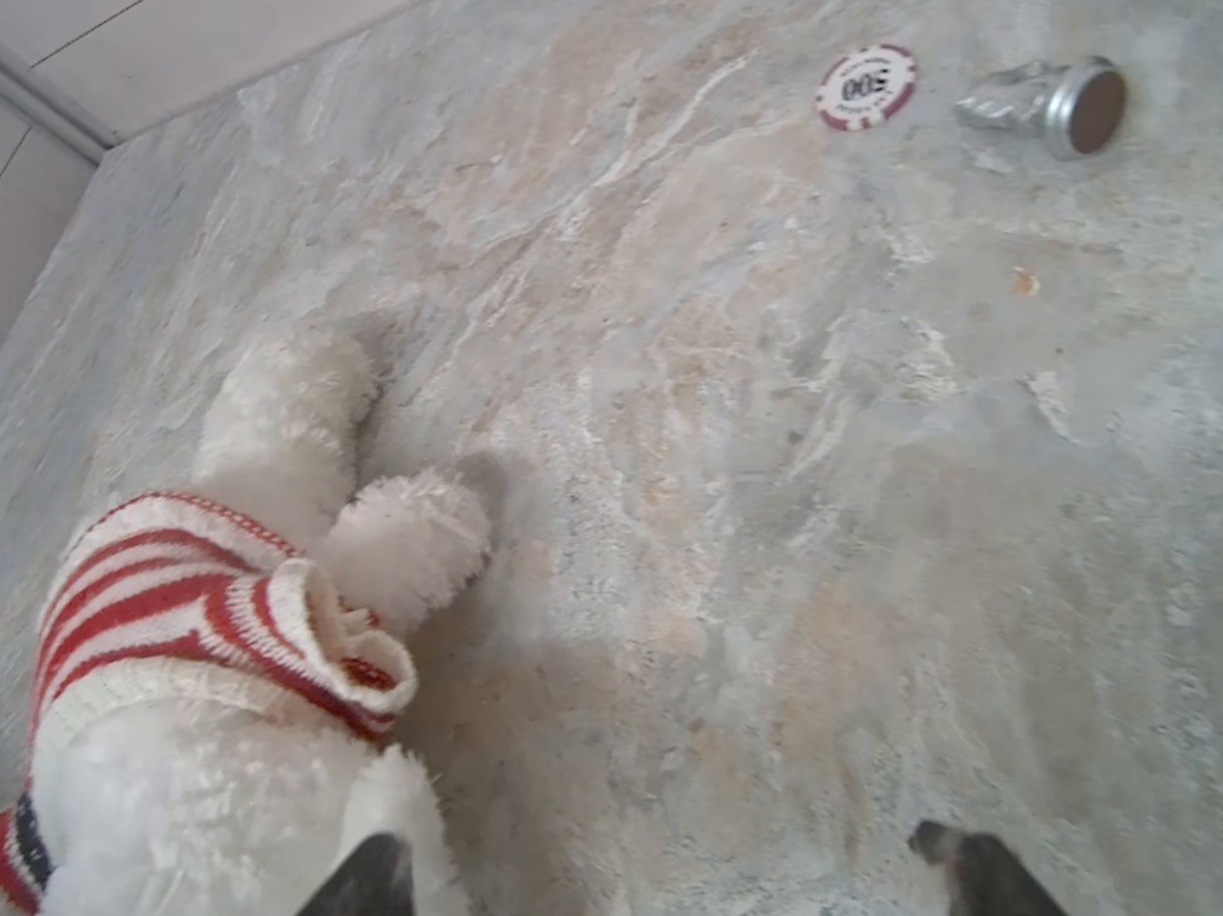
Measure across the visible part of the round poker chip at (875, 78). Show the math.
True span ≈ 4.2 cm
Edges: (828, 125), (904, 50)
Span in the image = √((904 − 828)² + (125 − 50)²) = 107 px
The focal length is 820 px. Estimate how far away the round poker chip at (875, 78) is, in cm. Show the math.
Depth = focal length × true span ÷ span in the image = 820 × 4.2 ÷ 107 = 32.2 cm
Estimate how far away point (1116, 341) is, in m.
0.243
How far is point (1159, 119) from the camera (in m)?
0.267
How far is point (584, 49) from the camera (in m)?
0.448
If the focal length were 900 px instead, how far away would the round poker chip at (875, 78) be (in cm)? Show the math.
Depth = focal length × true span ÷ span in the image = 900 × 4.2 ÷ 107 = 35.3 cm
